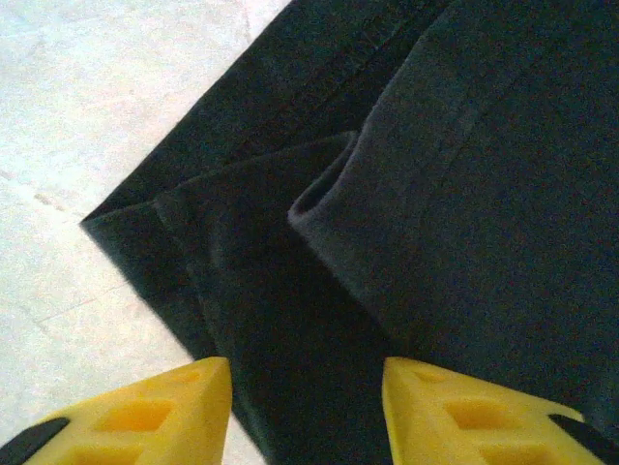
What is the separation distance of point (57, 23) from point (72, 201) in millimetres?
43

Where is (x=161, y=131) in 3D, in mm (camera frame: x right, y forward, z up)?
(-36, 95, 26)

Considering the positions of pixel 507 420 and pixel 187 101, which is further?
pixel 187 101

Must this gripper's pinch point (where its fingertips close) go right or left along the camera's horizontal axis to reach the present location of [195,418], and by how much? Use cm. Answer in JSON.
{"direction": "left", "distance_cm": 1.9}

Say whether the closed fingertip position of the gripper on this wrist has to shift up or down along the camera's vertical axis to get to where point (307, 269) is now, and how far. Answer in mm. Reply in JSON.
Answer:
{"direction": "up", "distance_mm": 26}

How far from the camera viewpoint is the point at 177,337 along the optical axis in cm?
10.5

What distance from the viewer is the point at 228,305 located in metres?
0.100

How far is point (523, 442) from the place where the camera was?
57 millimetres

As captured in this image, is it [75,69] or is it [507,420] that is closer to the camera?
[507,420]

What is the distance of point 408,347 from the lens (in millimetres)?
97

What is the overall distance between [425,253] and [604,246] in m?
0.050

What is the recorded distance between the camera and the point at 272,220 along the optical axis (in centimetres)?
9.5

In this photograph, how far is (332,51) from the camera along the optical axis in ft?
0.290

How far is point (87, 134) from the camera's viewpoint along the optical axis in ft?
0.313

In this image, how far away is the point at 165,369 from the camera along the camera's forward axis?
108mm

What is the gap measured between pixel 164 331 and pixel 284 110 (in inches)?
2.68

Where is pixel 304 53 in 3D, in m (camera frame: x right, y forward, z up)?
(0.000, 0.089, 0.042)

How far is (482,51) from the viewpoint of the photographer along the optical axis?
0.287 ft

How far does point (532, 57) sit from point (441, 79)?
0.076ft

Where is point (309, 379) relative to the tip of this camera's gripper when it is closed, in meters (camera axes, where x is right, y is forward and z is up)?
(0.001, 0.005, -0.002)

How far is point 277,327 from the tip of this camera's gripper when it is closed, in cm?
1.5

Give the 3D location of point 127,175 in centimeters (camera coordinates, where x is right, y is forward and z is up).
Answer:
(-4.5, 9.7, 1.5)

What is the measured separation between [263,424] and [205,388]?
34 mm

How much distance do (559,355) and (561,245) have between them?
3.1cm
